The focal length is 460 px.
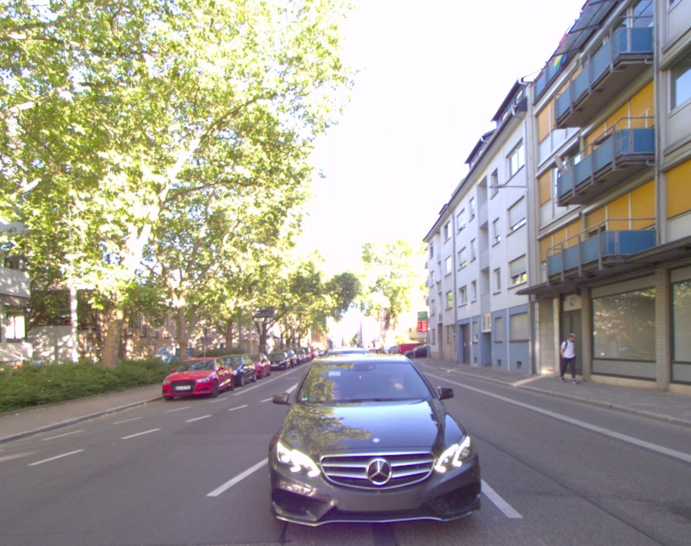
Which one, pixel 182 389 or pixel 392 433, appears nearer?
pixel 392 433

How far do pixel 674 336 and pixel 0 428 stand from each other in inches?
667

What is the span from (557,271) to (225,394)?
1299 centimetres

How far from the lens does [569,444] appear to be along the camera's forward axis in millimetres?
7424

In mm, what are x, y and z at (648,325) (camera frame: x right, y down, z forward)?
(10752, 1926, 16328)

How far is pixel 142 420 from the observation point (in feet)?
38.0

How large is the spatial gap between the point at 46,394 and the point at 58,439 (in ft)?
16.3

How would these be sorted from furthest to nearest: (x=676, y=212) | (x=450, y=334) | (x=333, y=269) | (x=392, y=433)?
(x=333, y=269), (x=450, y=334), (x=676, y=212), (x=392, y=433)

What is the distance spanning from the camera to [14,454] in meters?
7.85

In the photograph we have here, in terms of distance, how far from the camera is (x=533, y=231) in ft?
70.6

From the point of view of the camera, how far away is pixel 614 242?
12.9 m

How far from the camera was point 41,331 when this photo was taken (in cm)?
3978

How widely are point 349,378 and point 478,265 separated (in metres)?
26.8

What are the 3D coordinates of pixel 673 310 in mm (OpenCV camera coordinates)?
(8769, 1048, 12388)

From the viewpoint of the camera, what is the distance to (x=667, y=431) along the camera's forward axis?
27.9 feet

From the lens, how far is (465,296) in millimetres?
34174

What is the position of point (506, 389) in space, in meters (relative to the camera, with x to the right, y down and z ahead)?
(6.10, 4.44, 17.05)

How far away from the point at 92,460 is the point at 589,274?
1376 cm

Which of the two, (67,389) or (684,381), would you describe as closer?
(684,381)

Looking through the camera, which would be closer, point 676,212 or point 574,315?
point 676,212

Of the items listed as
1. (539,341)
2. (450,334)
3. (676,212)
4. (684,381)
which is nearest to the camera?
(684,381)

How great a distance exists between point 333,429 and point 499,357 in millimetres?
23493

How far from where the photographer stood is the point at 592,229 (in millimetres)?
16732
